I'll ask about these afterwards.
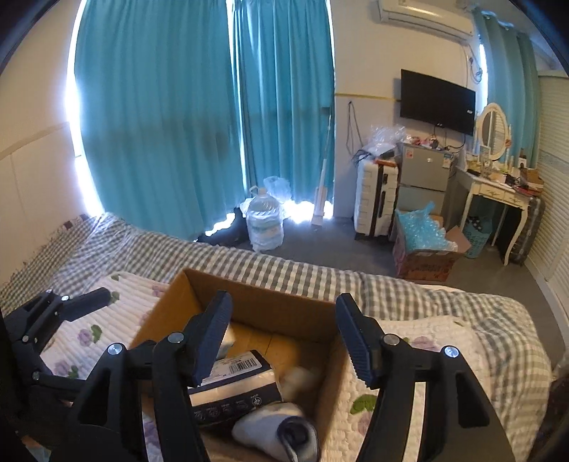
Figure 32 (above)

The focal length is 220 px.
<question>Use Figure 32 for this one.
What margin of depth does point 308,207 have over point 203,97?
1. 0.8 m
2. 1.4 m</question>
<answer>1</answer>
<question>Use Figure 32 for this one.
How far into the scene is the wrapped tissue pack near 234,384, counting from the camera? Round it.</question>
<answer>0.2 m</answer>
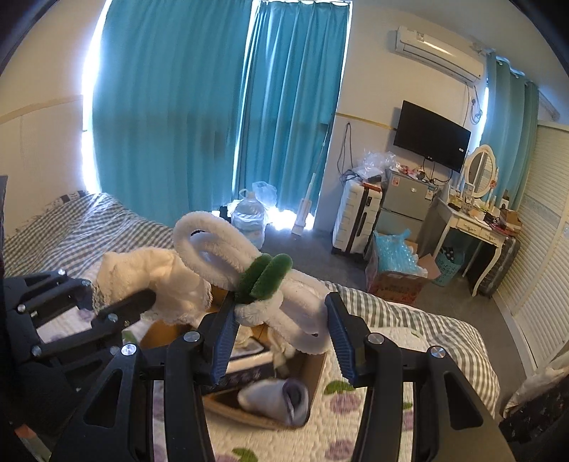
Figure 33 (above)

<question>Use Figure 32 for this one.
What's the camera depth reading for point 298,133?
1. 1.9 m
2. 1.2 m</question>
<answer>1</answer>
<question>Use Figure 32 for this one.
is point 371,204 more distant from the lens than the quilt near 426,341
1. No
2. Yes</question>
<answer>2</answer>
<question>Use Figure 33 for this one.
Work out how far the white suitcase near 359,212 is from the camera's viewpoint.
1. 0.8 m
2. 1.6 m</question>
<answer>2</answer>
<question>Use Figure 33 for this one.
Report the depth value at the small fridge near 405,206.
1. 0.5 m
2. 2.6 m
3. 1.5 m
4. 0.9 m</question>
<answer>3</answer>
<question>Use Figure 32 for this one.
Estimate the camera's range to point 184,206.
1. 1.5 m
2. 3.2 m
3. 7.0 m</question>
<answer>1</answer>
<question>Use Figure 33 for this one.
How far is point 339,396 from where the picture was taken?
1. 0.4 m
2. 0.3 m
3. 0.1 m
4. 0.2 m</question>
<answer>2</answer>
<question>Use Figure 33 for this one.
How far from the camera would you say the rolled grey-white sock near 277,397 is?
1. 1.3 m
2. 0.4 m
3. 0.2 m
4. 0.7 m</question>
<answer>3</answer>
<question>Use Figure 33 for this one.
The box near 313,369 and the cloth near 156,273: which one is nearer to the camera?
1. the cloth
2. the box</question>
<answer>1</answer>
